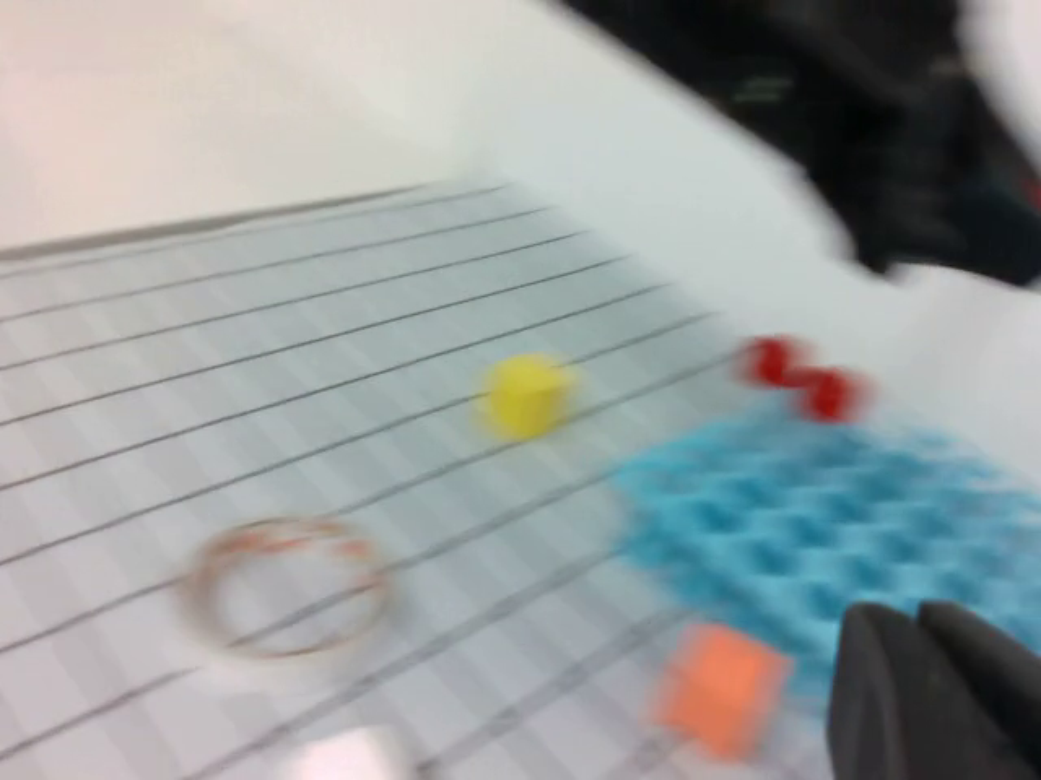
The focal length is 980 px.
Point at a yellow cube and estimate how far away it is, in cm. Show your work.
Pixel: (526, 398)
Opposite edges: (516, 437), (537, 354)
Span in the image = √((537 − 516)² + (437 − 354)²) = 86 px
True span ≈ 5.1 cm
Distance from the camera = focal length × true span / span in the image = 980 × 5.1 / 86 = 58.1 cm
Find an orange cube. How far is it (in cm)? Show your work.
Pixel: (724, 681)
Opposite edges: (696, 738), (746, 637)
Span in the image = √((746 − 696)² + (738 − 637)²) = 113 px
True span ≈ 4.6 cm
Distance from the camera = focal length × true span / span in the image = 980 × 4.6 / 113 = 39.9 cm
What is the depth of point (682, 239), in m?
0.740
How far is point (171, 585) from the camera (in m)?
0.429
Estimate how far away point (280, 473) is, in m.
0.502
